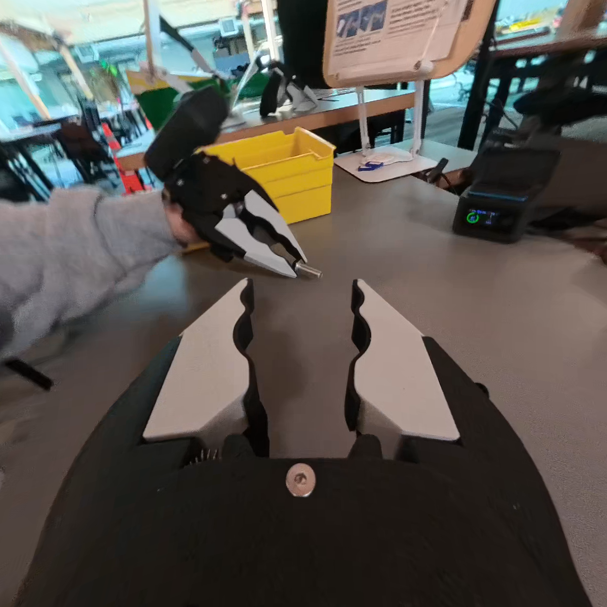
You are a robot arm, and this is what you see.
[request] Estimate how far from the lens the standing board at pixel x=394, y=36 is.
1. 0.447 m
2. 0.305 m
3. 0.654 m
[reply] 1.
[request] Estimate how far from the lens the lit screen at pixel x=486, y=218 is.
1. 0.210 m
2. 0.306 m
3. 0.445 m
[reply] 2.
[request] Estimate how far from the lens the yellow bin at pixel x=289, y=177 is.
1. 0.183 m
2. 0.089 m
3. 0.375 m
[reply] 3.
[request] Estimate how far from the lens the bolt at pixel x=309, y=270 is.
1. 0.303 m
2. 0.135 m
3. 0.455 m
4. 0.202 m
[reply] 1.
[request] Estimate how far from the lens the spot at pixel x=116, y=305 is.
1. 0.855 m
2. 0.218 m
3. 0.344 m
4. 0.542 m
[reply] 3.
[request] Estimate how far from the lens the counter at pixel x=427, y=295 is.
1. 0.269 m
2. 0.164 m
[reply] 1.
